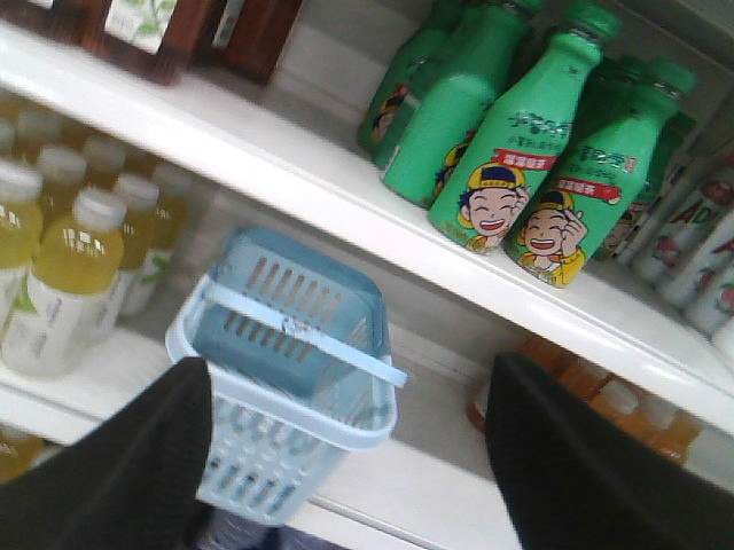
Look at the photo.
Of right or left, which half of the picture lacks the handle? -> Right
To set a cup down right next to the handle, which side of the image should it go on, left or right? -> Left
